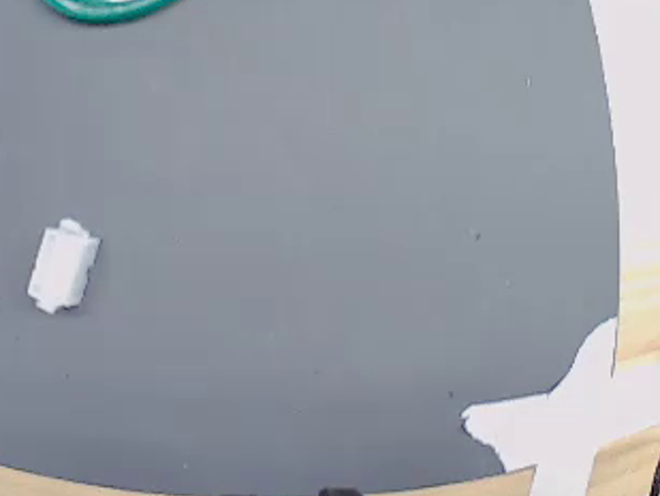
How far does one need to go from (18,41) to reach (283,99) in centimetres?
10.4

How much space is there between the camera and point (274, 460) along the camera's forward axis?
0.637 feet

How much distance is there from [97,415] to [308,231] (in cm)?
10.0

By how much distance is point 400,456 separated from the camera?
0.195 m

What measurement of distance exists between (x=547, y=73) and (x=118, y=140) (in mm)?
151

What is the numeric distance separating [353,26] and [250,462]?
6.00 inches

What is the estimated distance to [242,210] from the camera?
19.2cm

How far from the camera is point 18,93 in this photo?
18.9cm

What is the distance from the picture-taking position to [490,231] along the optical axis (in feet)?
0.639

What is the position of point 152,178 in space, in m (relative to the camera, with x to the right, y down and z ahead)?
(-0.057, -0.022, 0.191)

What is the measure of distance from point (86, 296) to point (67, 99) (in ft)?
0.225

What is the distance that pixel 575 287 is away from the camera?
0.644 feet

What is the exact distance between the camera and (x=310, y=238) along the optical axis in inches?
7.60

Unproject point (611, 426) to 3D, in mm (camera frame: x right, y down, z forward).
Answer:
(116, 77, 198)

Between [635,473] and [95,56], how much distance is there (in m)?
0.280

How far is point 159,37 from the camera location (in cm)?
19.0

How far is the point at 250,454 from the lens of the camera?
0.637 ft

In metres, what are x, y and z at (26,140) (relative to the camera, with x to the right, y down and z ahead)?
(-0.107, -0.036, 0.190)
